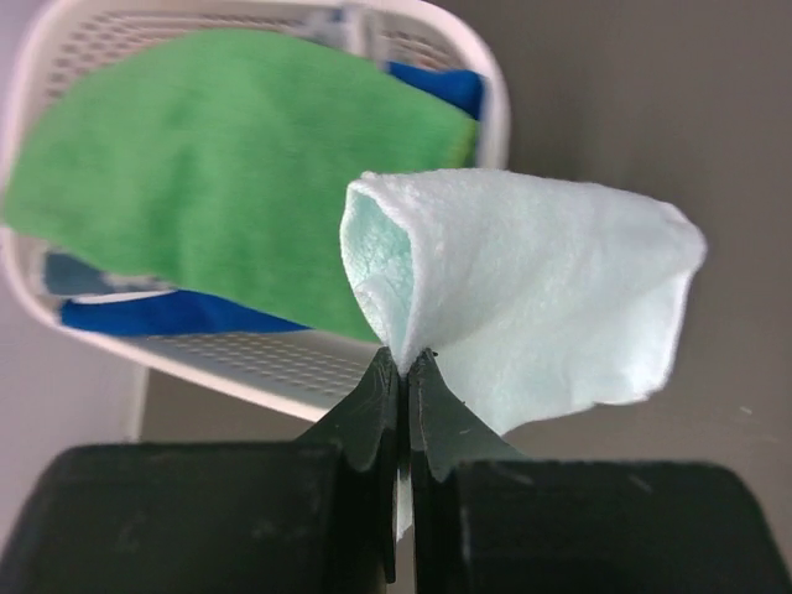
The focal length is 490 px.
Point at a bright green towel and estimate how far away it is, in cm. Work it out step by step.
Pixel: (210, 162)
Endpoints: (207, 292), (278, 33)
Span in the image = sqrt((278 - 207)^2 + (292 - 33)^2) = 269 px
Physical span: about 14.2 cm
Depth = focal length * physical span / span in the image = 490 * 14.2 / 269 = 25.9 cm
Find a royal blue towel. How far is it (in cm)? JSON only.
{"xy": [162, 311], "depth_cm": 32.7}
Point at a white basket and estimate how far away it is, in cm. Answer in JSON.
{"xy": [285, 379], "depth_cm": 31.0}
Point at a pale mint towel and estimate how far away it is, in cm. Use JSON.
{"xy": [545, 308], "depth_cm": 19.5}
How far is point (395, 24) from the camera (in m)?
0.25
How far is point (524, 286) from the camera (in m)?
0.18
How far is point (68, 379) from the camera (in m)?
0.44
